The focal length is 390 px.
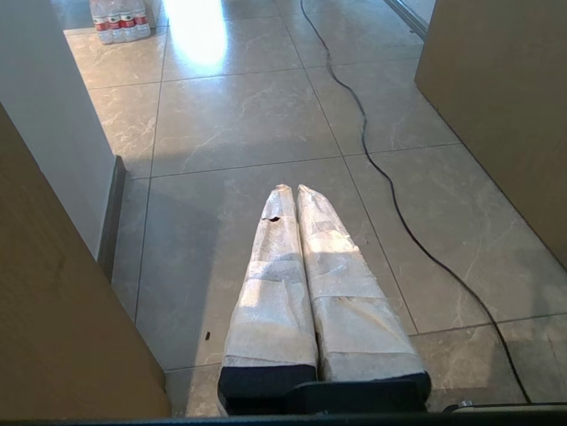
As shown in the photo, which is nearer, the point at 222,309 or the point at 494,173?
the point at 222,309

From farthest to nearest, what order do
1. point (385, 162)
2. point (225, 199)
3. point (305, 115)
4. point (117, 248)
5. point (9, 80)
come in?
point (305, 115) > point (385, 162) > point (225, 199) > point (117, 248) > point (9, 80)

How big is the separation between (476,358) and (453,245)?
0.965 feet

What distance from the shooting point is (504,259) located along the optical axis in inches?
38.21

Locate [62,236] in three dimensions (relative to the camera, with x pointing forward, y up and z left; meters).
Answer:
(0.386, -0.025, 0.229)

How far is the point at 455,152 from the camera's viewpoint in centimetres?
126.6

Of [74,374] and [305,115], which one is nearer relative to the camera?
[74,374]

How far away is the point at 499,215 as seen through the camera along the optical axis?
1070 mm

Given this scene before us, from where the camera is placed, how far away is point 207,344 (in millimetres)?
801

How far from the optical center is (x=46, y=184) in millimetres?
374

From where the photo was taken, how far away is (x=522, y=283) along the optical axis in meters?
0.921

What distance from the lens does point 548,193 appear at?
963 millimetres

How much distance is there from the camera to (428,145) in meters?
1.291

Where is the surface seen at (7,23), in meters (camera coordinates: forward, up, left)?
(0.623, 0.316, 0.462)

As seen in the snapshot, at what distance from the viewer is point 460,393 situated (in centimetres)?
74.6

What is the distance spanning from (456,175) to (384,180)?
0.218 meters

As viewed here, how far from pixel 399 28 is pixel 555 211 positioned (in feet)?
4.437

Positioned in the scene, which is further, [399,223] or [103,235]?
[399,223]

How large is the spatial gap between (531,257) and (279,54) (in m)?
1.296

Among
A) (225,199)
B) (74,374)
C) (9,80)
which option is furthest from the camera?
(225,199)

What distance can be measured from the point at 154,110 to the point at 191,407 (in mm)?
1087

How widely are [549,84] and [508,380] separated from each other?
66.2 cm

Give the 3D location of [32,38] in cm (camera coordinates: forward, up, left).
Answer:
(70.8, 33.0, 47.6)
